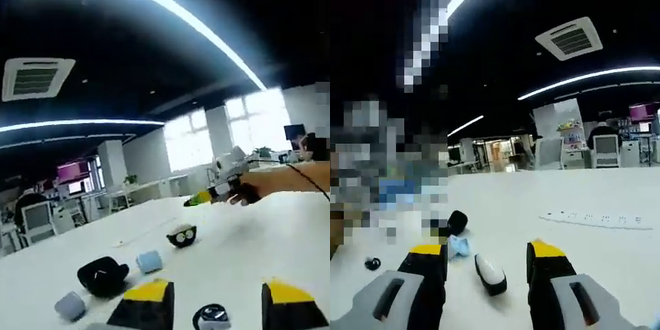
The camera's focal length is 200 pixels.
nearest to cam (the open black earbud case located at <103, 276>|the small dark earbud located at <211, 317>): small dark earbud
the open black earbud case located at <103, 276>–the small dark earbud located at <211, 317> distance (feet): 0.7
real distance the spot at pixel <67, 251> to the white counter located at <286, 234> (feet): 2.3
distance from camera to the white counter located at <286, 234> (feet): 1.1
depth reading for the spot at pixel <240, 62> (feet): 9.3
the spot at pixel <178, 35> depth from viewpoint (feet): 7.4
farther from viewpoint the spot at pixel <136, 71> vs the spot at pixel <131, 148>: spot at pixel <131, 148>
